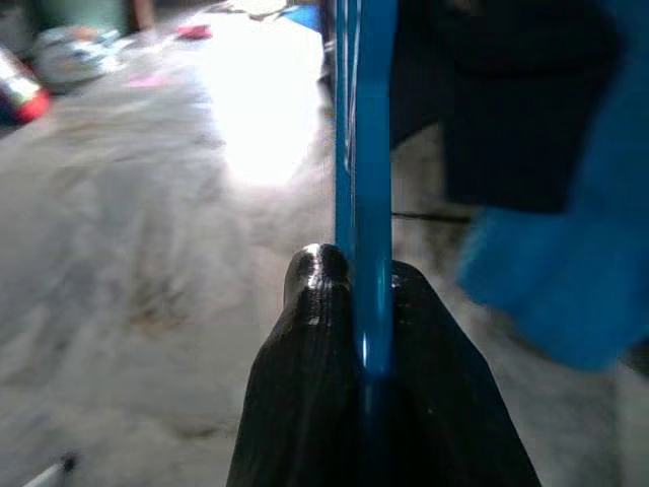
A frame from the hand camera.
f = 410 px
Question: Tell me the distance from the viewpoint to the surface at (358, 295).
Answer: Roughly 2.6 in.

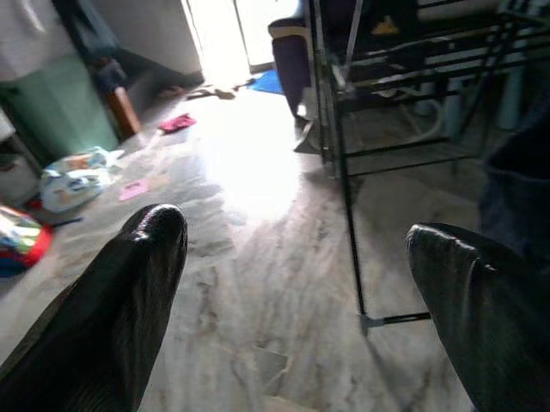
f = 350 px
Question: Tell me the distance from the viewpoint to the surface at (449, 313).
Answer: Roughly 3.2 in.

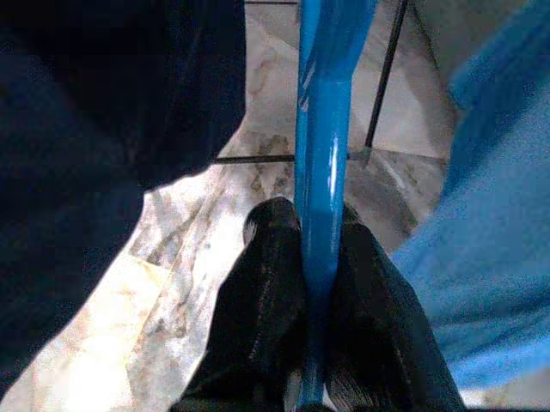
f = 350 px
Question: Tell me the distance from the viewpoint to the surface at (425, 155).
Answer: Roughly 37.9 in.

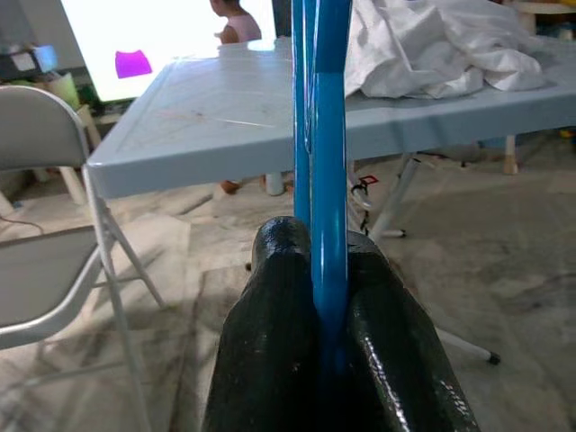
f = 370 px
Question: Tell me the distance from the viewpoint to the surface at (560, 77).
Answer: Roughly 18.1 in.

